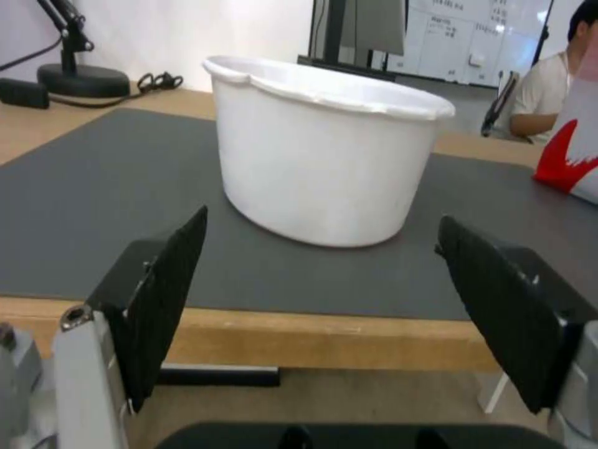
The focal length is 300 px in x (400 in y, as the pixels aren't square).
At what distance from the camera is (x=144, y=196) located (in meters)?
0.264

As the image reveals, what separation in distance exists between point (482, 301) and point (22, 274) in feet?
0.748

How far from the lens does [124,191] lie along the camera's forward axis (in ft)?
0.865

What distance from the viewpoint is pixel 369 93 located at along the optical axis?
14.50 inches

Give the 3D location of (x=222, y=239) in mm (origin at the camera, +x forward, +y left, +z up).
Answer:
(231, 59, -9)

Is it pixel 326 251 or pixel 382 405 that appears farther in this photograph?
pixel 382 405

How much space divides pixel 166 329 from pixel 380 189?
0.567 feet

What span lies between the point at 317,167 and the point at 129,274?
14.4 centimetres

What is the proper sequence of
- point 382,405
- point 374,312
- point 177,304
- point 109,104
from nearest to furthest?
point 177,304 < point 374,312 < point 109,104 < point 382,405

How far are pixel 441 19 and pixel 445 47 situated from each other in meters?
0.185

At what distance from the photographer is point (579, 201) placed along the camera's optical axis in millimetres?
464

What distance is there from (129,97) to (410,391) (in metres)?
1.169

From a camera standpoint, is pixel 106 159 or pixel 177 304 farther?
pixel 106 159

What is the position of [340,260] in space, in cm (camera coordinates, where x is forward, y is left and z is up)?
(23.3, -3.2, -2.1)

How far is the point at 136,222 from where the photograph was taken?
0.753ft

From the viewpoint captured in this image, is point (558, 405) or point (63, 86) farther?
point (63, 86)

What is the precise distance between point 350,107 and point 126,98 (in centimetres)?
51.5

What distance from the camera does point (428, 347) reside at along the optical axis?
195 millimetres

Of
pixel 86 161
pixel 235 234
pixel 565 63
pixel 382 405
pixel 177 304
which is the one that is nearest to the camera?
pixel 177 304

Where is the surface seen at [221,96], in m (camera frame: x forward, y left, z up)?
(0.229, 0.059, 0.073)

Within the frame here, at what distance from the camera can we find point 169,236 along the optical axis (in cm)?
10.2

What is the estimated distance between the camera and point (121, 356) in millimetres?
78

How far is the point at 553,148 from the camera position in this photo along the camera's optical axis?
49.9 cm
